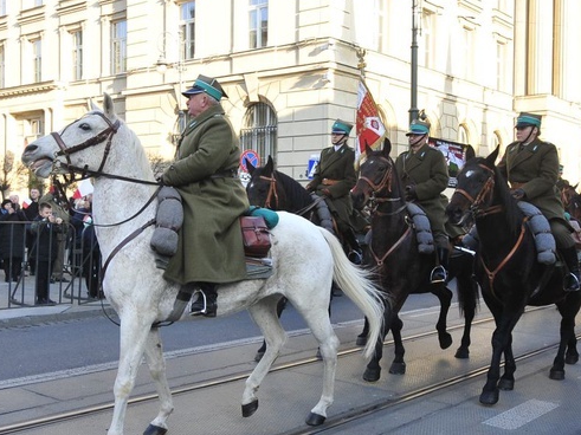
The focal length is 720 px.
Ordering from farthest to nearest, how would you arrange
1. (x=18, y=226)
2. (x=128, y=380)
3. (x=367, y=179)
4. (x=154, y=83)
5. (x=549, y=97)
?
(x=549, y=97) > (x=154, y=83) > (x=18, y=226) > (x=367, y=179) > (x=128, y=380)

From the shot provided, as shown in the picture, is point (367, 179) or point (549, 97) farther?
point (549, 97)

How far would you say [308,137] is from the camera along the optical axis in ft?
83.3

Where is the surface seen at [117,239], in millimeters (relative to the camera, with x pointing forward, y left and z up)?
(5179, 1253, -159)

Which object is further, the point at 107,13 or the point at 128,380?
the point at 107,13

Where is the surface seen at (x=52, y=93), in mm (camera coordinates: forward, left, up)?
(33146, 11029, 5733)

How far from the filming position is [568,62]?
4359 cm

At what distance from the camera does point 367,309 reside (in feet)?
21.3

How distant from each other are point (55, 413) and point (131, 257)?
195 cm

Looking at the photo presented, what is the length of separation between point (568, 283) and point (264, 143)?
64.8ft

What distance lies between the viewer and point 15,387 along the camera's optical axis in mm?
7032

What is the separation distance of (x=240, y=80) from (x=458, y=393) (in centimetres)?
2140

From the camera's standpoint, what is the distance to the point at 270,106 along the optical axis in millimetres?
26759

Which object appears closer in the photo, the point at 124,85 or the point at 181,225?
the point at 181,225

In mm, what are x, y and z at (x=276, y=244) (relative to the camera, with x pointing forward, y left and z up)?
(5883, 117, -219)

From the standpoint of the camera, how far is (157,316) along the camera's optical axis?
5.23 meters

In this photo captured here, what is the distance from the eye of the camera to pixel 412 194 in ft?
29.1

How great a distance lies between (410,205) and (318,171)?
2074 mm

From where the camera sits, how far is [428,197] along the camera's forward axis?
8.90m

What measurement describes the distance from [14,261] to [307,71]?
13.6m

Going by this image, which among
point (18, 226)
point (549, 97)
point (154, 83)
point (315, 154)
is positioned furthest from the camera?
point (549, 97)

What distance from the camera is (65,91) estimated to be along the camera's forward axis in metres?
33.4

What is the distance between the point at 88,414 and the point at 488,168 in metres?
4.36
